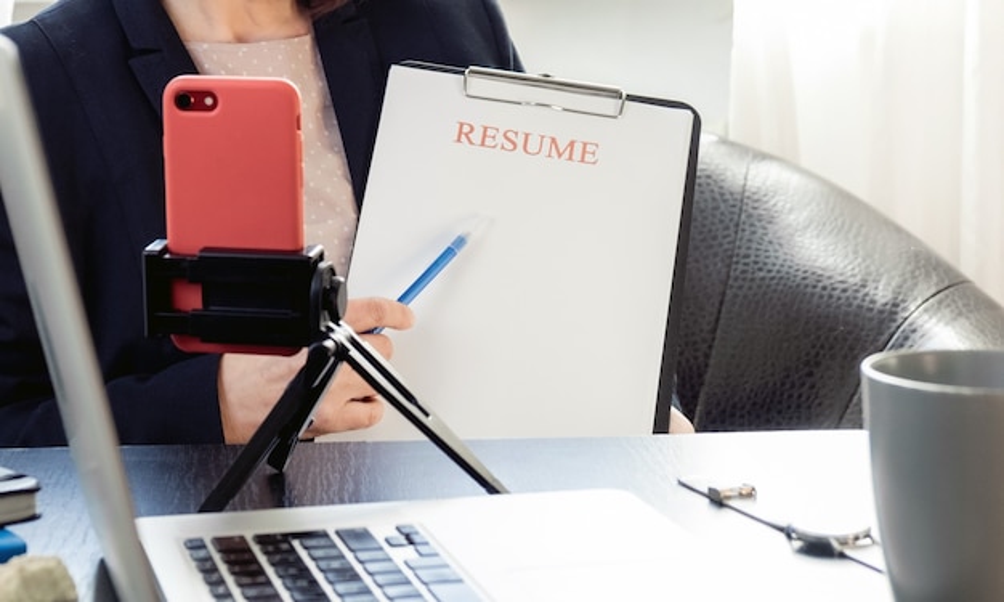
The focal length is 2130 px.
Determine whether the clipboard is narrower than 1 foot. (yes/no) Yes.
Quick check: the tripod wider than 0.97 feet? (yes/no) No.
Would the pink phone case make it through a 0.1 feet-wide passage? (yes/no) No.
